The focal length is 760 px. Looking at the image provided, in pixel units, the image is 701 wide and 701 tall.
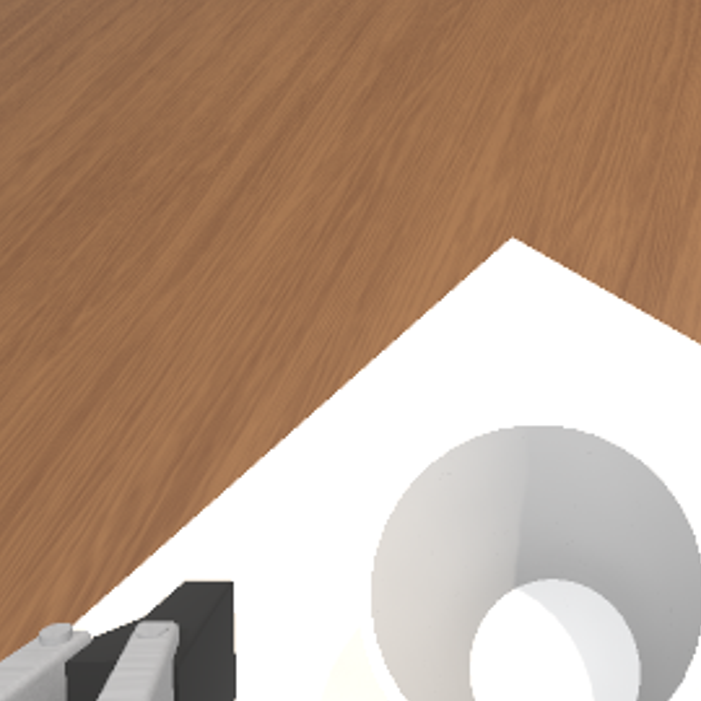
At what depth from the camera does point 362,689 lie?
0.900 ft

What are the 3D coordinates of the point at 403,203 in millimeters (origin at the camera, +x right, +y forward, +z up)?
(30, 414, 81)

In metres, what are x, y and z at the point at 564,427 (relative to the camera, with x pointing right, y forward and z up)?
(0.060, 0.210, -0.021)

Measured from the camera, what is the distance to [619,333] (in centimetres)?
32.7

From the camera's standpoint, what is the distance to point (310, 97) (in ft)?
1.628

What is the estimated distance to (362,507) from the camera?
0.314 m

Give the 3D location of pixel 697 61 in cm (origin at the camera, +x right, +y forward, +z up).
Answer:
(20.9, 42.4, 17.6)

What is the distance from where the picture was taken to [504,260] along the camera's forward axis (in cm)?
37.0

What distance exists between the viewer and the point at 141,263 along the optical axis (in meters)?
0.437

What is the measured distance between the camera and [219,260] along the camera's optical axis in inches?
16.65

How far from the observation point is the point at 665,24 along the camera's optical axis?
0.453m

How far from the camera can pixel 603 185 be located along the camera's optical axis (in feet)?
1.257
